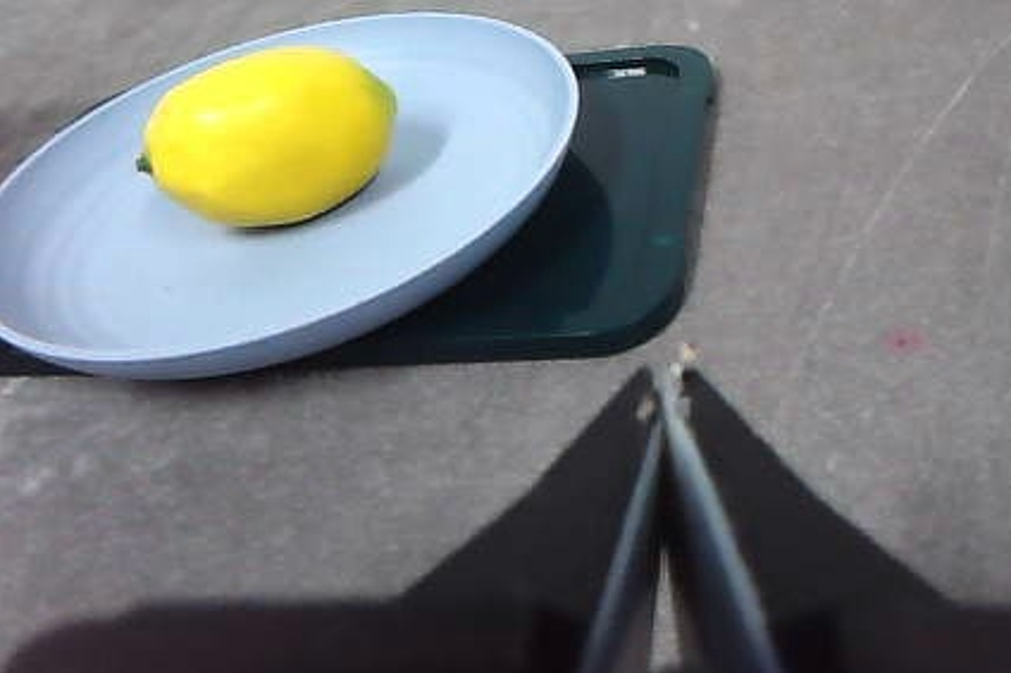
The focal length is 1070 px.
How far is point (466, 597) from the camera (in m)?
0.078
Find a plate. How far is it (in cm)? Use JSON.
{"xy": [87, 268], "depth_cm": 35.0}
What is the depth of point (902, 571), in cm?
8.5
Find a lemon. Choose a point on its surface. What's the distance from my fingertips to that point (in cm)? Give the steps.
Where the fingertips would meet: pixel (673, 445), depth ≈ 12.3 cm
Lemon: pixel (273, 132), depth ≈ 32.9 cm
Ahead = object depth - fingertip depth = 32.9 - 12.3 = 20.6 cm
Right of the fingertips ≈ -12.1 cm
Down from the fingertips ≈ -4.6 cm
Distance = √(ahead² + right² + down²) = √(20.6² + (-12.1)² + (-4.6)²) = 24.3 cm
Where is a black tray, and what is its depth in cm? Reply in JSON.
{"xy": [590, 275], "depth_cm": 32.2}
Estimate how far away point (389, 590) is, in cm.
25.1
